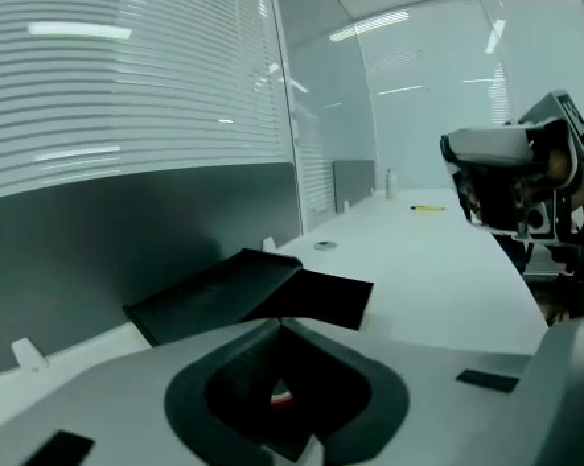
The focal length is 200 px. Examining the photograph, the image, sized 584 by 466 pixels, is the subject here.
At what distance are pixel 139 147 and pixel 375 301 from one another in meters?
0.490

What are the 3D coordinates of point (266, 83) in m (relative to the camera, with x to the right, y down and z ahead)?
(-0.072, -0.452, 0.506)

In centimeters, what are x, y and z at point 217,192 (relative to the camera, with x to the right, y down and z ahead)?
(-15.0, -8.2, 37.8)

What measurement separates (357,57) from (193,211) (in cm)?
175.0

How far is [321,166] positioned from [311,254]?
406mm

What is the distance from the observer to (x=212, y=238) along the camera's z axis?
380 mm

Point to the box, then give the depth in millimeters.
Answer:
(234, 287), 274 millimeters

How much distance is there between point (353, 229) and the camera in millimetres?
699

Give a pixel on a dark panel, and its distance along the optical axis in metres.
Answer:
(95, 251), 0.211 metres

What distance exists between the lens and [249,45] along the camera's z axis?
0.431 meters

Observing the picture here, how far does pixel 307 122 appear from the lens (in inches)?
26.46

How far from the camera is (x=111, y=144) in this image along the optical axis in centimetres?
23.5

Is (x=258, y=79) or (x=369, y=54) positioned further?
(x=369, y=54)

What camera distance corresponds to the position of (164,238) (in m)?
0.300

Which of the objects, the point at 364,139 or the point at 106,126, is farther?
the point at 364,139

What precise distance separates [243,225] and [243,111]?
0.301 meters

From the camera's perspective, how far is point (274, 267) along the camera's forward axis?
0.328 meters

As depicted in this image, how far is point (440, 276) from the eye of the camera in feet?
1.151

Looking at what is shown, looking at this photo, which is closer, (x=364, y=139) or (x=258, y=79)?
(x=258, y=79)
